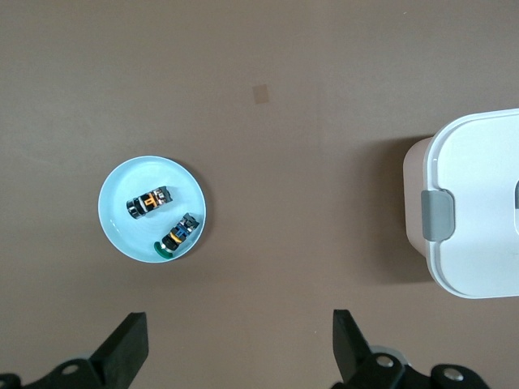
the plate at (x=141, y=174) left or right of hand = left
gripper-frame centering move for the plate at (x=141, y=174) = 20.0 cm to the left / 6.9 cm up
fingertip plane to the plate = 38.9 cm
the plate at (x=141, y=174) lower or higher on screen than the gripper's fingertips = higher
